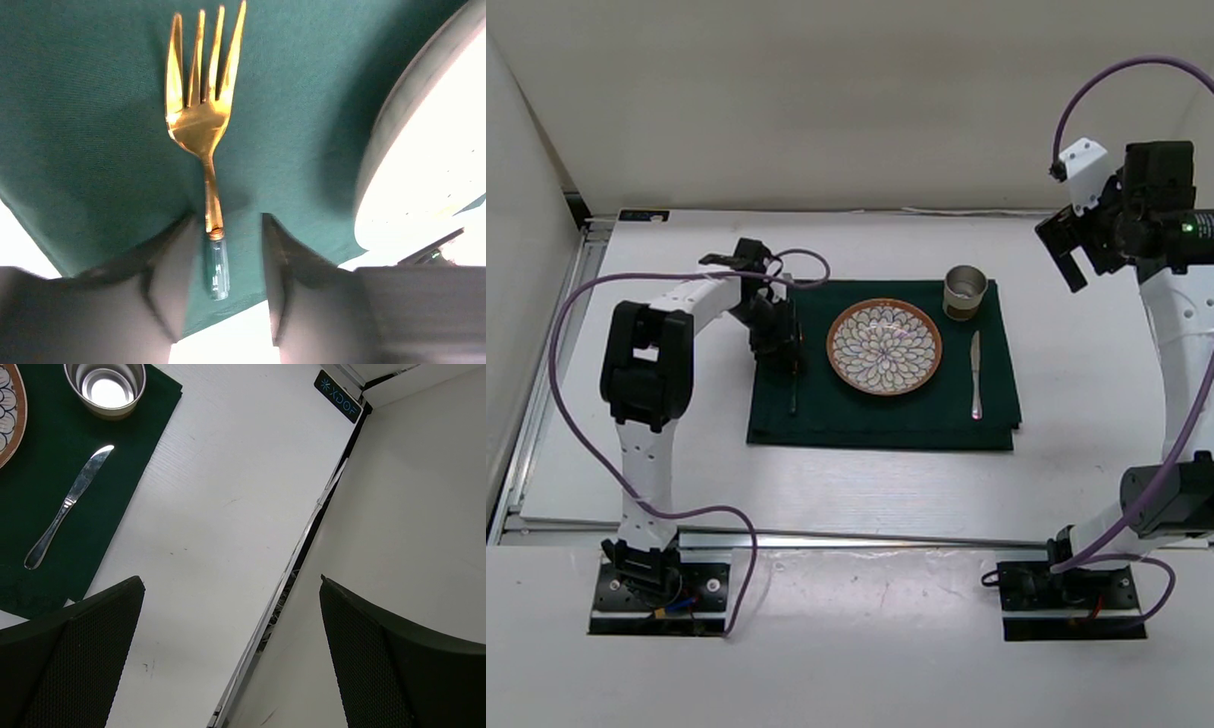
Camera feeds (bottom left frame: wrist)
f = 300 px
<question>Estimate how much forward motion is left before the fingertips draw even with the cup at (105, 387).</question>
<answer>Something like 0.319 metres.</answer>
<question>The knife at (67, 508): how far in front of the fingers, along the direction the hand points?</question>
<answer>Roughly 0.197 metres ahead of the tips.</answer>
<question>To get my fingers lined up with the cup at (105, 387), which way and how far do I move sideways?</question>
<answer>0.174 metres left or so.</answer>
<question>How far should you strafe to line up with the knife at (67, 508)?</question>
<answer>Looks like 0.221 metres left.</answer>
